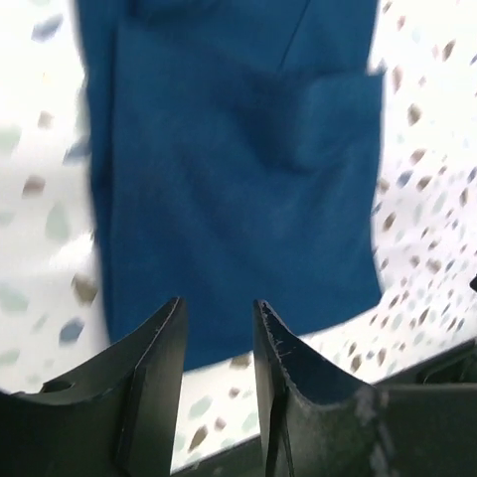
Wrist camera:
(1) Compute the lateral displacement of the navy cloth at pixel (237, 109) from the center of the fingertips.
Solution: 0.7 centimeters to the right
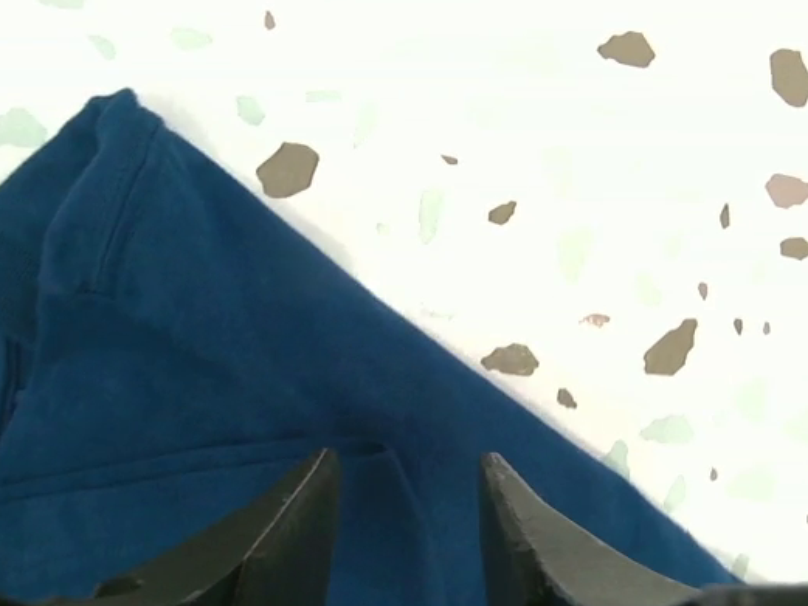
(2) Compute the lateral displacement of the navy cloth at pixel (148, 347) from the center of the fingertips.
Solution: 7.2 centimeters to the left
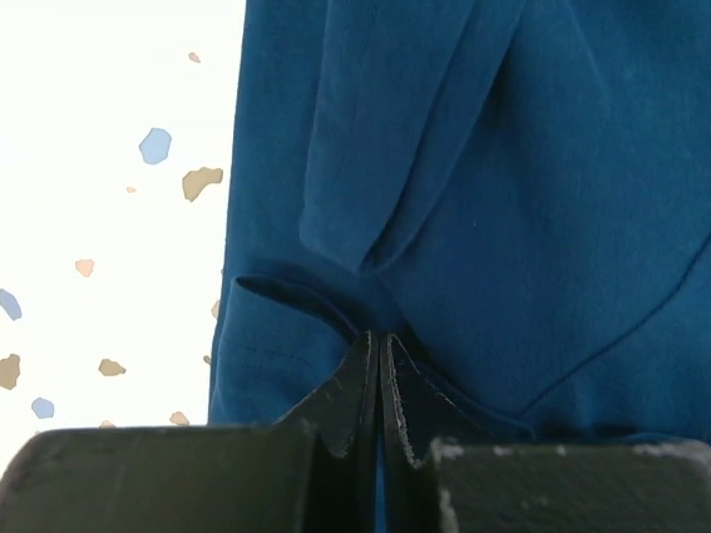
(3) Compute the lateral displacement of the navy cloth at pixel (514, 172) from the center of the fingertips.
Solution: 3.7 centimeters to the right
